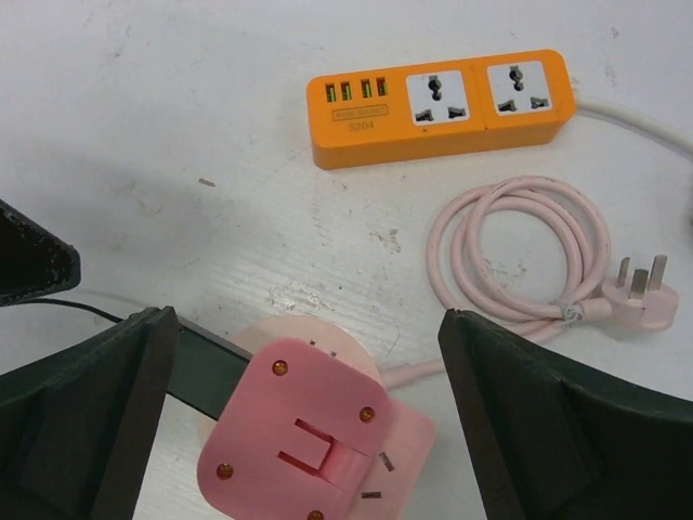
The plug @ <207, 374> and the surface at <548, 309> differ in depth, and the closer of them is the plug @ <207, 374>.
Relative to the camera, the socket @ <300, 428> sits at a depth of seventeen centimetres.
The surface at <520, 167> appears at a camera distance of thirty-one centimetres.
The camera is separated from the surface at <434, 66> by twenty-nine centimetres.
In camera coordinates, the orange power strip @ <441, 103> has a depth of twenty-eight centimetres.
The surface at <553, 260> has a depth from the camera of twenty-nine centimetres.
